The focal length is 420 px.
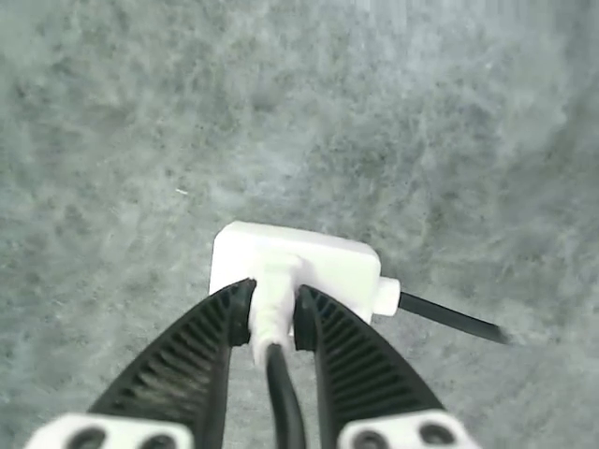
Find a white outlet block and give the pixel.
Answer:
[323,267]

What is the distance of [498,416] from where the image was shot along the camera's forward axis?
14.6 centimetres

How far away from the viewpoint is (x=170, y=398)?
0.273 ft

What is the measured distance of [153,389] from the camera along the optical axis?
8.4cm

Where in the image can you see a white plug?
[273,303]

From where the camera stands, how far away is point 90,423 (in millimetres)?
72
